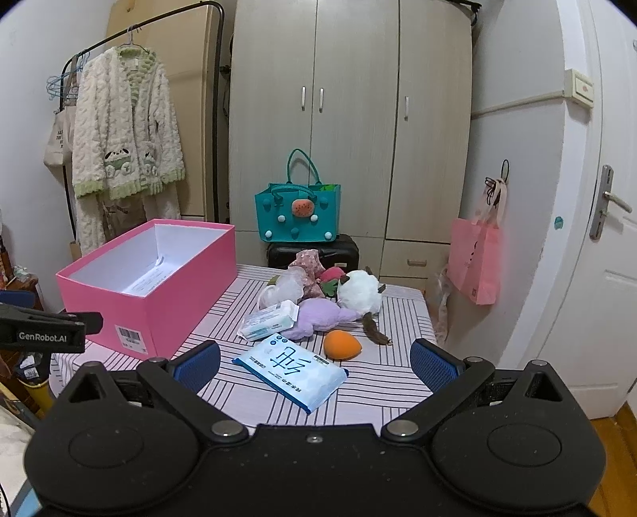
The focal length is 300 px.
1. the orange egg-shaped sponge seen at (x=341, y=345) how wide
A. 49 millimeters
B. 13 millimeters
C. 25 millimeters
A
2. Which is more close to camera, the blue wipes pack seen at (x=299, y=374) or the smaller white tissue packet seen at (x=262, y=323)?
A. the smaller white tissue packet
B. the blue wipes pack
B
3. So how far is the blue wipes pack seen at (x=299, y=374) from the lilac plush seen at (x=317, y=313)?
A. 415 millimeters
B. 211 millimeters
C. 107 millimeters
C
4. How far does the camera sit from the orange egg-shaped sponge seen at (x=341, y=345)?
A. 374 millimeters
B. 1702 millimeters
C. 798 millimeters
A
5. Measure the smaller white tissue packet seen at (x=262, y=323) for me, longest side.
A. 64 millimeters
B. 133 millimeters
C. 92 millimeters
C
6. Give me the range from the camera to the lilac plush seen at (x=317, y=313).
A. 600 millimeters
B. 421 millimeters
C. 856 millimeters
B
